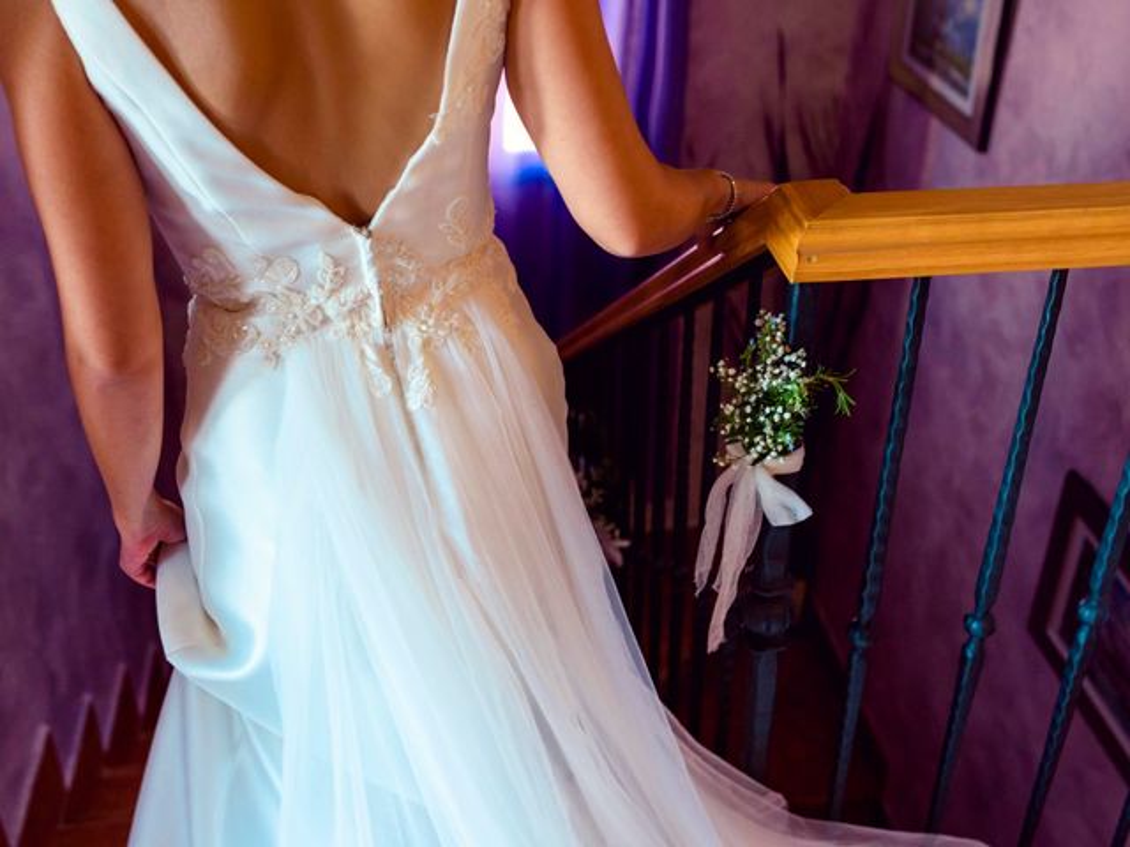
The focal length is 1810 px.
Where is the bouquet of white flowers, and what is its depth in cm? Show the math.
Position in the image: (758, 454)
Endpoints: (708, 648), (783, 316)
Size in the image = √((783 - 708)² + (648 - 316)²) = 340 px
Actual size ≈ 34.2 cm
Depth = focal length × actual size / size in the image = 1810 × 34.2 / 340 = 182.1 cm
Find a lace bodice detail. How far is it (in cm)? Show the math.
Position in the image: (350, 306)
Endpoints: (191, 313), (516, 295)
Size in the image = √((516 - 191)² + (313 - 295)²) = 325 px
Actual size ≈ 32.9 cm
Depth = focal length × actual size / size in the image = 1810 × 32.9 / 325 = 183.2 cm
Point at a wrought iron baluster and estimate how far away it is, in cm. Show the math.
Position in the image: (996, 546)
Endpoints: (933, 826), (1060, 270)
Size in the image = √((1060 - 933)² + (826 - 270)²) = 570 px
Actual size ≈ 59.8 cm
Depth = focal length × actual size / size in the image = 1810 × 59.8 / 570 = 189.9 cm
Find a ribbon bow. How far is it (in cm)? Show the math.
Position in the image: (742, 523)
Endpoints: (707, 652), (768, 459)
Size in the image = √((768 - 707)² + (652 - 459)²) = 202 px
Actual size ≈ 20.7 cm
Depth = focal length × actual size / size in the image = 1810 × 20.7 / 202 = 185.5 cm
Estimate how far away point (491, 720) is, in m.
1.805
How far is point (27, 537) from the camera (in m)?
2.671
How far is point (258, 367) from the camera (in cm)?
183.6
